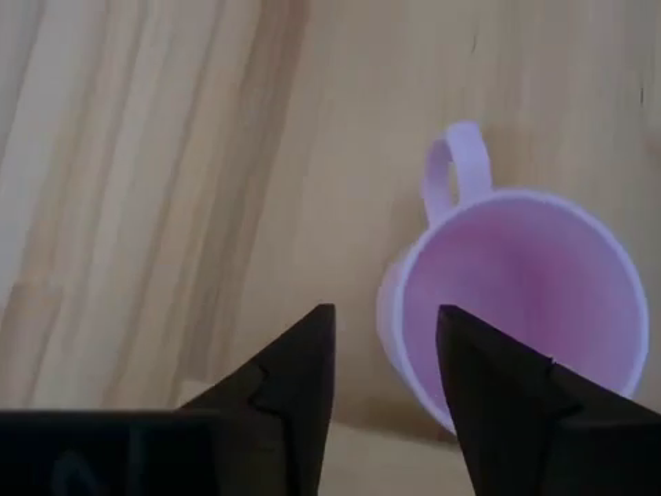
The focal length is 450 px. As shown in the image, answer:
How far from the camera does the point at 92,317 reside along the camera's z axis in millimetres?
229

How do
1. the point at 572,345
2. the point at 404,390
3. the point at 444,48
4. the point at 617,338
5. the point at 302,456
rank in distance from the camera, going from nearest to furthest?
the point at 302,456 < the point at 617,338 < the point at 572,345 < the point at 404,390 < the point at 444,48

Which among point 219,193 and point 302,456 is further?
point 219,193

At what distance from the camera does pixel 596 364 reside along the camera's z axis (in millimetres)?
160

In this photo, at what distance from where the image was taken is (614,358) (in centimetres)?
15.3

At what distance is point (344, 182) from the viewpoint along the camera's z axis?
241 millimetres

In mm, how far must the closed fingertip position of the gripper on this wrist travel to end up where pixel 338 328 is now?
125

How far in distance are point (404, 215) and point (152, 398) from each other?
159mm

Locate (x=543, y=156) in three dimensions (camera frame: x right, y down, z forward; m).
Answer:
(0.120, -0.052, 0.245)

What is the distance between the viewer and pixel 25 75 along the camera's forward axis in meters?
0.244

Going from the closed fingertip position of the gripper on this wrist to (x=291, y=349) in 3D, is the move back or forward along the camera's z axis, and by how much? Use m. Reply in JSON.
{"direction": "back", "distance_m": 0.030}

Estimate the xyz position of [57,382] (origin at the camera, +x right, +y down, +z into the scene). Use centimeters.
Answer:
(-13.6, 6.7, 22.5)

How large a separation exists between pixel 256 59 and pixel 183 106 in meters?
0.048

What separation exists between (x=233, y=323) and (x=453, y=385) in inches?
6.27

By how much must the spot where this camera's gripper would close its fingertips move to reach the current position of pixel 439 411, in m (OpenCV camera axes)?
(0.021, 0.034, 0.036)

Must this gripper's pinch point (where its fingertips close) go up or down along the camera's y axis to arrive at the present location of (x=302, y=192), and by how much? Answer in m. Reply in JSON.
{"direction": "up", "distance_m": 0.050}

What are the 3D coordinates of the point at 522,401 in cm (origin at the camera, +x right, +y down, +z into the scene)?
(2.8, 2.2, 6.3)

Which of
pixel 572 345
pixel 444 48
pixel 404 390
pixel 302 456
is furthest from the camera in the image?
pixel 444 48

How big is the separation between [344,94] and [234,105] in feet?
0.198

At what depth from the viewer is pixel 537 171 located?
244 millimetres

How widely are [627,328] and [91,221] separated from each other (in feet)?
0.812

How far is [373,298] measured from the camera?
233 millimetres

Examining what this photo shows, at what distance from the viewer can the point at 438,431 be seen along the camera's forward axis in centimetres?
22.5

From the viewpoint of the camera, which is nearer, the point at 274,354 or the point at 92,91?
the point at 274,354

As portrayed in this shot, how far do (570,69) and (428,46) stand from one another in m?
0.084

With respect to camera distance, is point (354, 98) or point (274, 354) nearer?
point (274, 354)

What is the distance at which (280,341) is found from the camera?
0.083 meters
